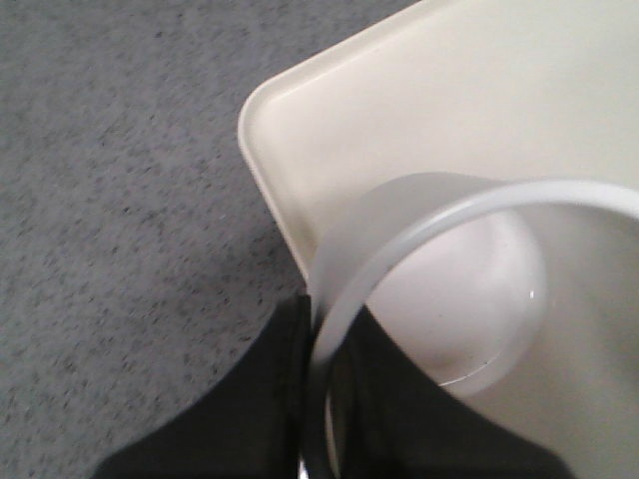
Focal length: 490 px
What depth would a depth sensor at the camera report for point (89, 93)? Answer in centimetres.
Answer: 33.0 centimeters
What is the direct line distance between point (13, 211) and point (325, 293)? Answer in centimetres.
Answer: 28.4 centimeters
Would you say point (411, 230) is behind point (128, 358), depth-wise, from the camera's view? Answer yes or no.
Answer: No
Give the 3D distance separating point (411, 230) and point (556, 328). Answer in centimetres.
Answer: 11.1 centimeters
